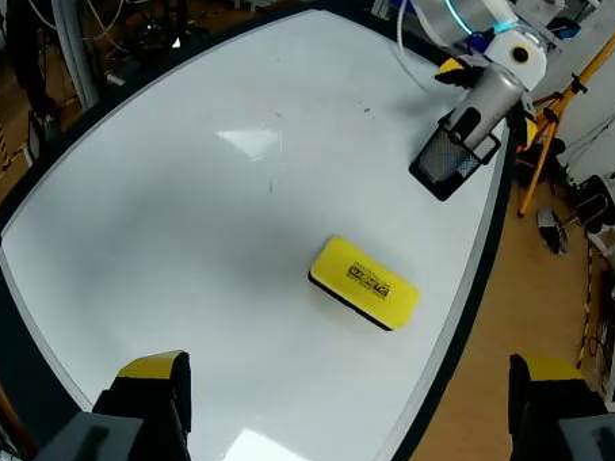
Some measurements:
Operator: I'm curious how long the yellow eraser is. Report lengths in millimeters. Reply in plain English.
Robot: I'd guess 108 mm.
